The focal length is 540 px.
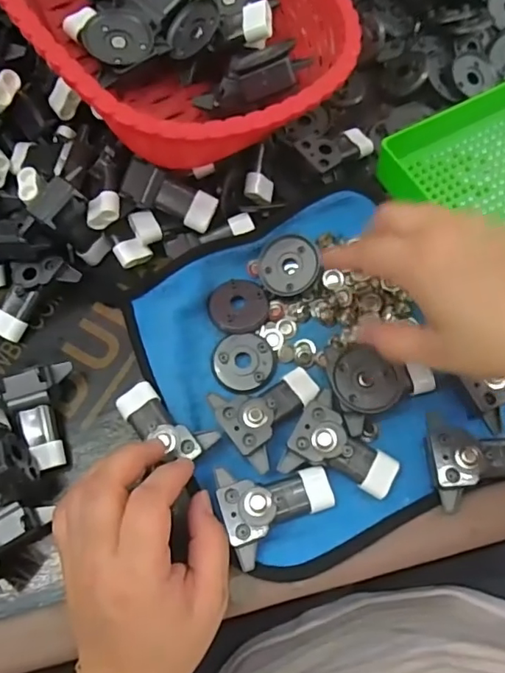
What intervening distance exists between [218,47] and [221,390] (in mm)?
223

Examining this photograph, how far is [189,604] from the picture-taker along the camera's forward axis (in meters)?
0.26

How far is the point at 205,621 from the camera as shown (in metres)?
0.27

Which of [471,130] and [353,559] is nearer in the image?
[353,559]

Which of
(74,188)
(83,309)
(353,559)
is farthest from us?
(83,309)

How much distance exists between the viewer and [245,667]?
1.228 ft

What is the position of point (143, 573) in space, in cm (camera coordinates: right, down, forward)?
(-5.0, 10.9, 24.8)

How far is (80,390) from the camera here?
0.36 m

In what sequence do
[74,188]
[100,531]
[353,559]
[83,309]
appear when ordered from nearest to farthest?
[100,531] → [353,559] → [74,188] → [83,309]

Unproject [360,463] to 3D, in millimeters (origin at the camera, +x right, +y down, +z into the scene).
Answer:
(64, 75, 318)

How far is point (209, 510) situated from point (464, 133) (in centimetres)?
32.1

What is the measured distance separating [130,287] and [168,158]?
0.305 ft

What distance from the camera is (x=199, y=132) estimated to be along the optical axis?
283 mm

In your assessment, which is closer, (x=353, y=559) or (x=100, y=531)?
(x=100, y=531)

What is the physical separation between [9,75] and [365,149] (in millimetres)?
250

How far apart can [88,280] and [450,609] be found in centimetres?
34.4

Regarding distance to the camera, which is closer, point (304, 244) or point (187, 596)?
point (187, 596)

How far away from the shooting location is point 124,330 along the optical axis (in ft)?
1.23

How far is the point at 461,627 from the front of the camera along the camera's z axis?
0.35 meters

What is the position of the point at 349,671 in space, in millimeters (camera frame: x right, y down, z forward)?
(55, 191, 307)

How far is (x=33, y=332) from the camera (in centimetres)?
38.0

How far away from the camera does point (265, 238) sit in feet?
1.23

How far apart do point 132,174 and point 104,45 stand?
0.257 ft
